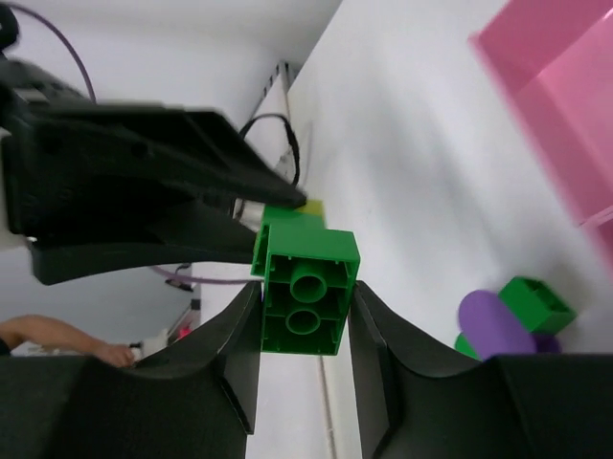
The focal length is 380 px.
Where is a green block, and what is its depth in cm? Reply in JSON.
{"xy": [541, 311], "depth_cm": 22.3}
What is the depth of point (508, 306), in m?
0.24
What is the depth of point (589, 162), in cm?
22.8
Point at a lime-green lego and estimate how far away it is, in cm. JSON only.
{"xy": [307, 262], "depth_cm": 13.2}
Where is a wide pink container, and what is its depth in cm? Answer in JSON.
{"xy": [546, 50], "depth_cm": 26.0}
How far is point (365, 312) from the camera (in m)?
0.11
